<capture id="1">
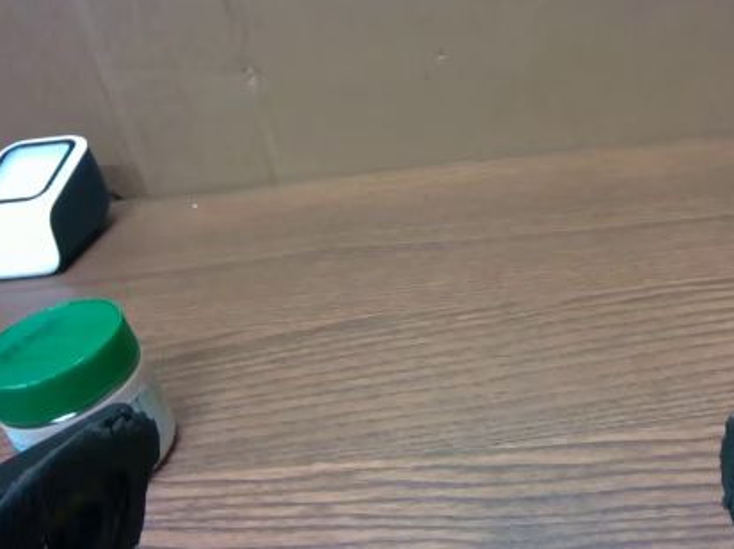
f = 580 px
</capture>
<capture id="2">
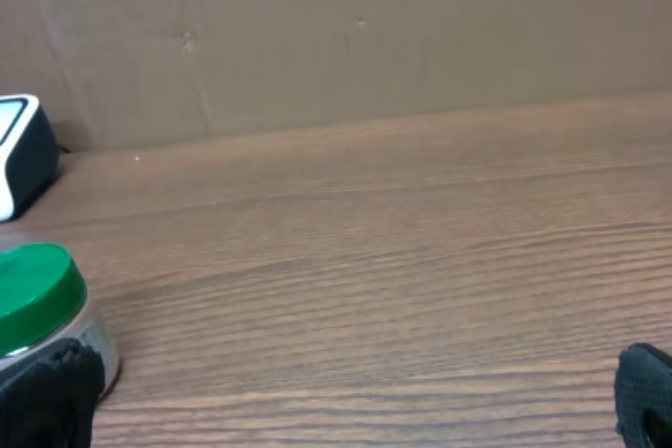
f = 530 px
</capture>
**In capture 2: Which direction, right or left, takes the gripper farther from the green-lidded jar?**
right

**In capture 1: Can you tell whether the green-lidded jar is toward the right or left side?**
left

